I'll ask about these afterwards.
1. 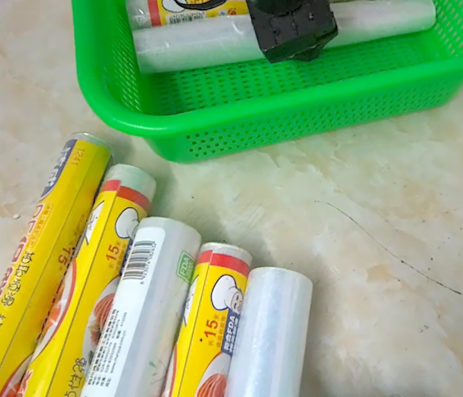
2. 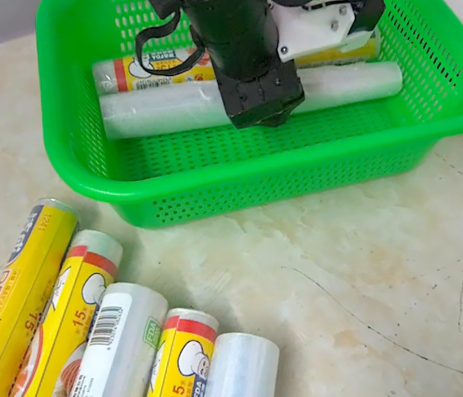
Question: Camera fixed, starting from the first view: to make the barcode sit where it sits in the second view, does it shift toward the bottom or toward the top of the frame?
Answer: Toward the bottom

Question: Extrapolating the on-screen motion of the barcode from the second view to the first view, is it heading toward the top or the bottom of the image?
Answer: The top

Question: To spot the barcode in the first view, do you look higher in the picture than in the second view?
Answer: Yes

